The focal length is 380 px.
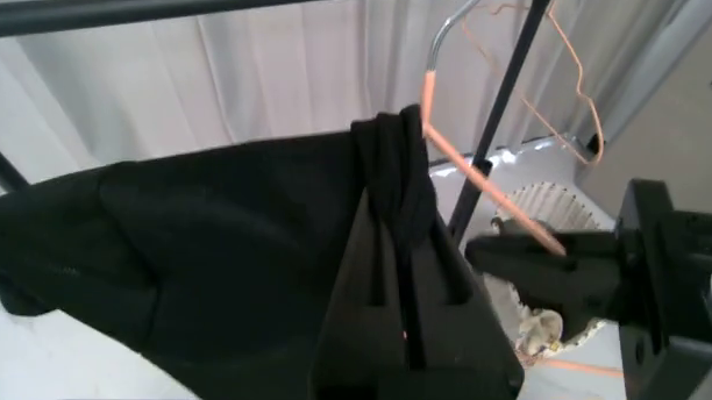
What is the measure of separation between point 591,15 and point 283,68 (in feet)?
4.05

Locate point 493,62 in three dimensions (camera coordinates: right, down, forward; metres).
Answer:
(0.541, -0.539, 1.462)

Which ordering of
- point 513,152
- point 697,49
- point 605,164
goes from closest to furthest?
point 697,49, point 605,164, point 513,152

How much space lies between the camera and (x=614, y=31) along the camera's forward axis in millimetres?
1589

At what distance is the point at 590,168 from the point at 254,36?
153.5 cm

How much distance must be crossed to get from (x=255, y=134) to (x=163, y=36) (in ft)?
1.37

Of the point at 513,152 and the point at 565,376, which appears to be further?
the point at 513,152

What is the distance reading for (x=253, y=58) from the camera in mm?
1154

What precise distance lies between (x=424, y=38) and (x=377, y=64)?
0.582 ft

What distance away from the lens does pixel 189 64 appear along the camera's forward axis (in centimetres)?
108.9

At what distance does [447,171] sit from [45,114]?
147.9 cm

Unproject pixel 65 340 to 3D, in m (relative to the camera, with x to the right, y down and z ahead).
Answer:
(-0.940, 0.455, 1.223)

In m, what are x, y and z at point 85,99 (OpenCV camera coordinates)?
(-0.737, -0.275, 1.025)

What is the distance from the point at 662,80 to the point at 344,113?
1199 millimetres

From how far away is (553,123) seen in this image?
76.23 inches

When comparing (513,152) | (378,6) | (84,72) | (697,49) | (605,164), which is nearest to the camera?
(84,72)

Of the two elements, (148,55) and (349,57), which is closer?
(148,55)

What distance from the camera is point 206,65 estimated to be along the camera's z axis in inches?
43.59

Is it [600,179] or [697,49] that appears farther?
[600,179]

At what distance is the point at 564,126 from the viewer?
1.98 metres

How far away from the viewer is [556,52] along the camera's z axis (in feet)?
4.84

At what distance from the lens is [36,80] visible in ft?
3.05

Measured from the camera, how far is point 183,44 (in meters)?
1.04
